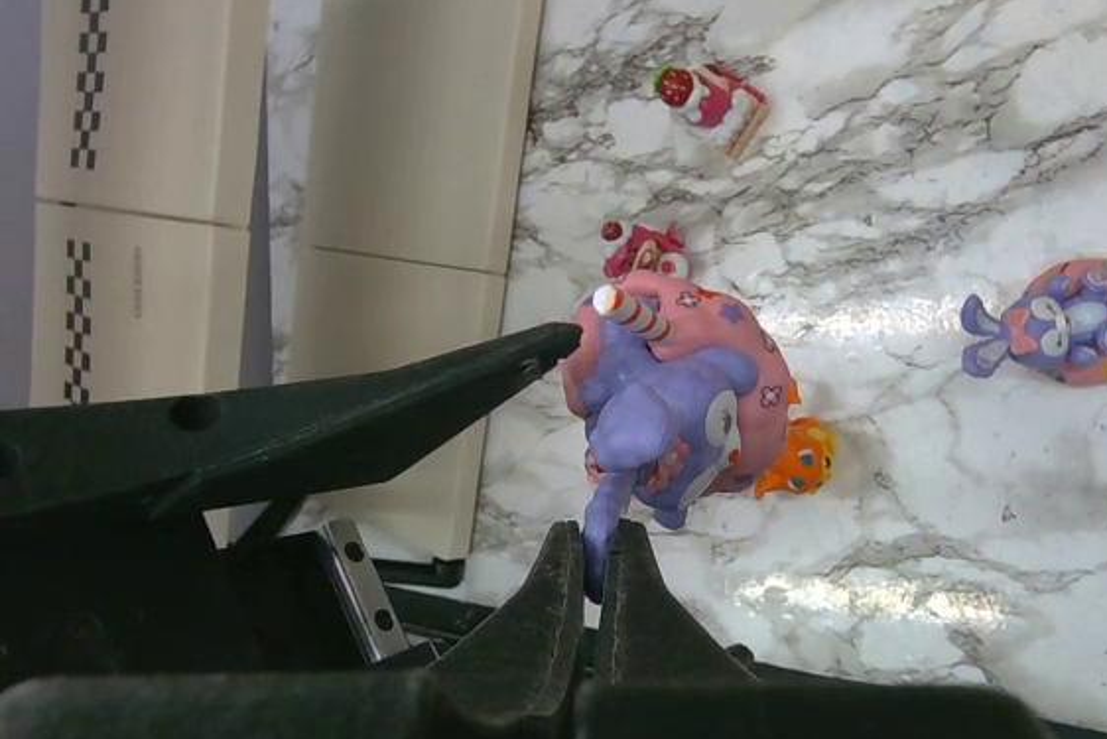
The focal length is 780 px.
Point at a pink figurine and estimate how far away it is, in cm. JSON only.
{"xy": [706, 97], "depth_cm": 44.5}
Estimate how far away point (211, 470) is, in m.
0.149
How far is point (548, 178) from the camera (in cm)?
57.8
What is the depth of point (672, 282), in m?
0.196
